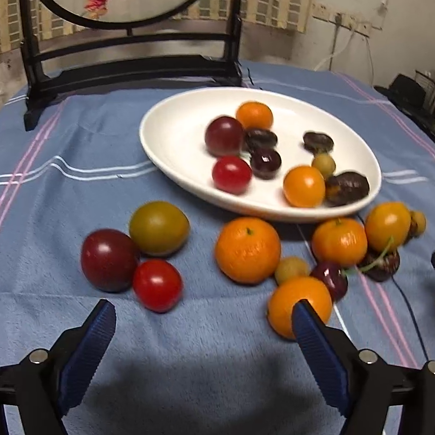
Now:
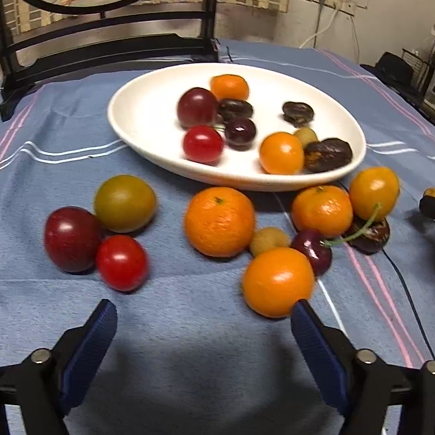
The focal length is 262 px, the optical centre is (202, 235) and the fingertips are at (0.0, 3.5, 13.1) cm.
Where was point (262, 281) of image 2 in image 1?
[285, 306]
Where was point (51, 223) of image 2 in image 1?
[89, 244]
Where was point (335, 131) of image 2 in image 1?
[353, 163]
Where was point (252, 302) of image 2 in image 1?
[275, 325]
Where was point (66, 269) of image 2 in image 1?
[102, 288]
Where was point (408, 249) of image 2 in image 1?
[416, 277]
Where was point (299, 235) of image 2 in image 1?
[319, 265]
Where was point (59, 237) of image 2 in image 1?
[97, 257]
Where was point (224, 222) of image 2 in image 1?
[254, 252]
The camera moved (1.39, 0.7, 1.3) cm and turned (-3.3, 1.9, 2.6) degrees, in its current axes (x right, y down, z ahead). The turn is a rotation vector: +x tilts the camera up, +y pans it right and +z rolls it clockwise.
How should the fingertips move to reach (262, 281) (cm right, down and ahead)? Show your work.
Match in image 1: (285, 306)
Lens distortion: too large to triangulate
Estimated depth ≈ 12.4 cm
Right of the camera = (x - centre x) · depth / focal length = (262 - 202) · 12.4 / 262 = 2.8 cm
Down from the camera = (y - centre y) · depth / focal length = (281 - 235) · 12.4 / 262 = 2.2 cm
Offset = (right, down, depth) - fingertips = (2.8, 2.2, 12.4) - (0.0, 3.5, 13.1) = (2.8, -1.3, -0.7) cm
Between the fingers? maybe
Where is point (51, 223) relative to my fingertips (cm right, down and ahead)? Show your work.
Match in image 1: (89, 244)
Lens distortion: too large to triangulate
Estimated depth ≈ 13.0 cm
Right of the camera ≈ -8.5 cm
Down from the camera ≈ -0.6 cm
Offset = (right, down, depth) - fingertips = (-8.5, -0.6, 13.0) - (0.0, 3.5, 13.1) = (-8.5, -4.1, -0.1) cm
Between the fingers? no
